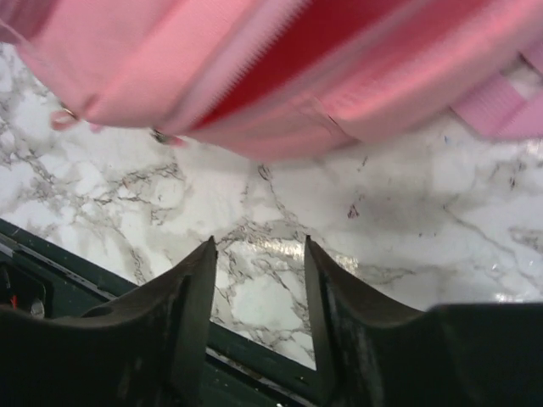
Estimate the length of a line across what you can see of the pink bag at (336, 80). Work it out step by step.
True span ≈ 21.3 cm
Endpoints: (41, 80), (506, 80)
Span in the image = 506 − 41 = 465 px
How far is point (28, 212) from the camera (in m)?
0.418
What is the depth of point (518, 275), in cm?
16.2
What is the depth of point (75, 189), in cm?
35.9
